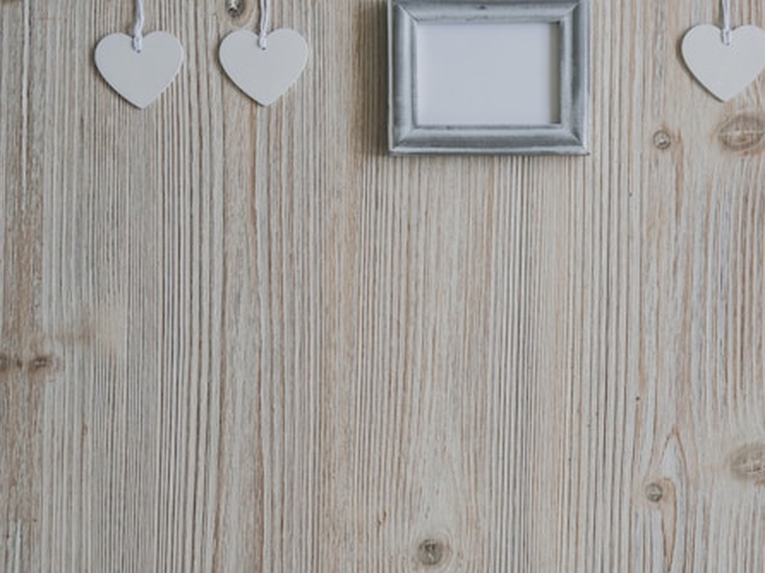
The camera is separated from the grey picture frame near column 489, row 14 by 85.4 cm.
